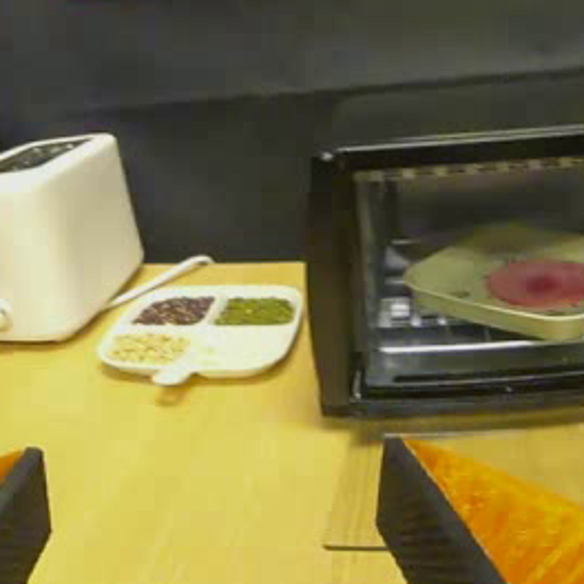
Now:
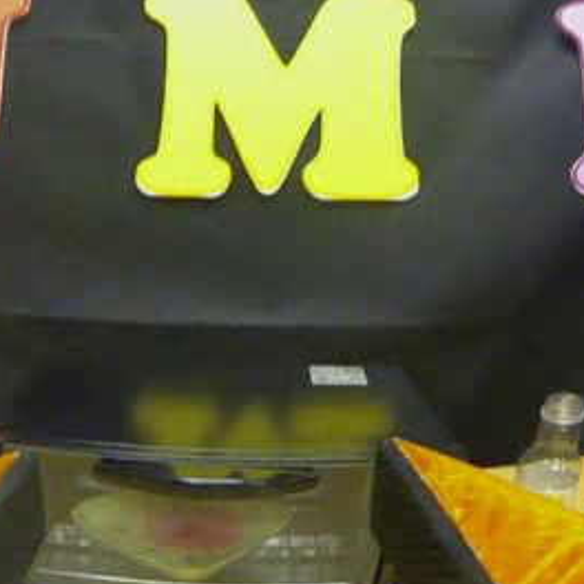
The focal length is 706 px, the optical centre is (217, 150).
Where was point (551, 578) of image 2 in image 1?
on the gripper
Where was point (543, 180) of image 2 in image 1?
out of view
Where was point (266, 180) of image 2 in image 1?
out of view
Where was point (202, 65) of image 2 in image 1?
out of view
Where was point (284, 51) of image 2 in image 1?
out of view
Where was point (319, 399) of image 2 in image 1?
out of view
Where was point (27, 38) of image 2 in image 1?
out of view
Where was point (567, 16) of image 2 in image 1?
out of view
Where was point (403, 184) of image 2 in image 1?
out of view
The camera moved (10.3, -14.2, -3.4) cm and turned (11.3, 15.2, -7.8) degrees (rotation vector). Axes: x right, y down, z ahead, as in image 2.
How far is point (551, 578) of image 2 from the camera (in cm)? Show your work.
In image 1: it moves with the camera, so can't triangulate
Estimated depth ~ 7.9 cm
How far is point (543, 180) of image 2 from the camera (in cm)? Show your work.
In image 1: out of view, so can't triangulate
Estimated depth ~ 82.6 cm
